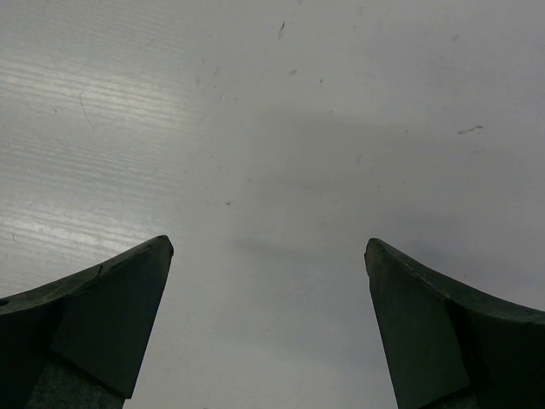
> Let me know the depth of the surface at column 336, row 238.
Roughly 24 cm
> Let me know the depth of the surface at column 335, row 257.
Roughly 24 cm
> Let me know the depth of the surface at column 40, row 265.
Roughly 23 cm
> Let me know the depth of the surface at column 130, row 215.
Roughly 23 cm
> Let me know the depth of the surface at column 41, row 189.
Roughly 23 cm
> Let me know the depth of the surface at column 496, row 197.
Roughly 24 cm
